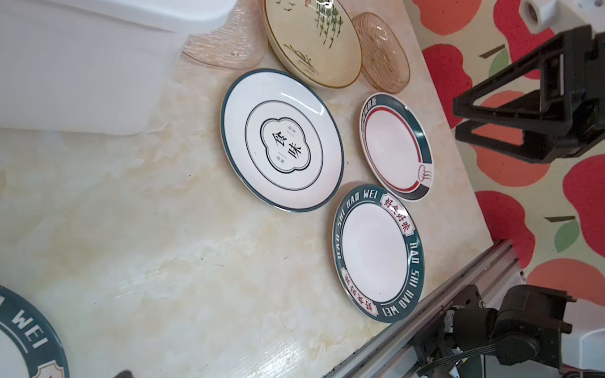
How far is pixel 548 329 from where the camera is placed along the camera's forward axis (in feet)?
1.19

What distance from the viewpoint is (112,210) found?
0.862 ft

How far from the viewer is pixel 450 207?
589mm

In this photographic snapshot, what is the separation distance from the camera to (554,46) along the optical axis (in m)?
0.24

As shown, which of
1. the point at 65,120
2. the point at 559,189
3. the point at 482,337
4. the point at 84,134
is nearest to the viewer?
the point at 65,120

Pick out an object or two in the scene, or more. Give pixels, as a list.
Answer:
- brown glass plate [380, 52]

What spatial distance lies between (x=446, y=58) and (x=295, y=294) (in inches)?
25.24

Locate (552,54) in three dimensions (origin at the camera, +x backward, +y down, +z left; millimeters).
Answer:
(-234, -88, -177)

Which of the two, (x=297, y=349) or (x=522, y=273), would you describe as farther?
(x=522, y=273)

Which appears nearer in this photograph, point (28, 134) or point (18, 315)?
point (18, 315)

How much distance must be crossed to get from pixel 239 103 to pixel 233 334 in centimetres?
24.8

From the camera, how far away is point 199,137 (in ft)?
1.10

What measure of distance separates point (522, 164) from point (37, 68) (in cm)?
77.8

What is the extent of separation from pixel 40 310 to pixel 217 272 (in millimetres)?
144

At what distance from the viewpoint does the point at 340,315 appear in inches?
14.64

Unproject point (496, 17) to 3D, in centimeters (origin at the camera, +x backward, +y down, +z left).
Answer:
(-64.9, -31.5, -38.1)

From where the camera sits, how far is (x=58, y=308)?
219 millimetres

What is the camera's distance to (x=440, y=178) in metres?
0.60
